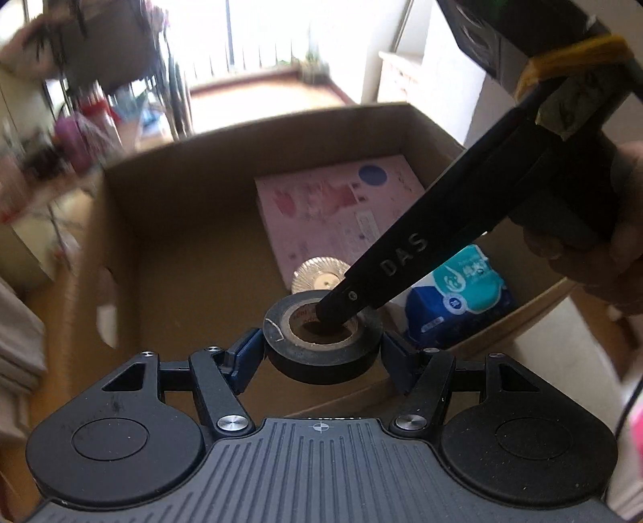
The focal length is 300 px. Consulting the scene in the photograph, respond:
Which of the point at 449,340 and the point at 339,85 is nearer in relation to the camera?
the point at 449,340

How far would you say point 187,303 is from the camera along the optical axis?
277mm

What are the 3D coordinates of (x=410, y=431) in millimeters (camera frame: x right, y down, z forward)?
(21, 39, 60)

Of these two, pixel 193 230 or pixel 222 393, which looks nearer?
pixel 222 393

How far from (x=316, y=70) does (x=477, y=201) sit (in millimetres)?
2228

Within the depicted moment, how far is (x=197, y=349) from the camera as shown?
0.252 meters

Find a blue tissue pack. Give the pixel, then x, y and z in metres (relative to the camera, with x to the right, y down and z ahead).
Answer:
(458,297), at (0.107, 0.026, 0.218)

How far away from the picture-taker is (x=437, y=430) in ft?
0.206

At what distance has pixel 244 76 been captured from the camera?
1.826 m

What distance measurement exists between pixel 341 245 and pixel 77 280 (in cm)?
24.0

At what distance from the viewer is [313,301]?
0.148m

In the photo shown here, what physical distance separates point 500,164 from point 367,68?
1687mm

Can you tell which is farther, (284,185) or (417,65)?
(417,65)

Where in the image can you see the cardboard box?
[168,225]

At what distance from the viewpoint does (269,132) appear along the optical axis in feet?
0.919

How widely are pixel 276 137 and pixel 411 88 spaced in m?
1.166

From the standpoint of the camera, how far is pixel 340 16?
4.657 feet

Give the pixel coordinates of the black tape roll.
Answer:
(321,342)

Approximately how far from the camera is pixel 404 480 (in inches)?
1.76

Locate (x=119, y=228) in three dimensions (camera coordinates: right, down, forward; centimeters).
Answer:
(-21.1, -3.9, 26.1)
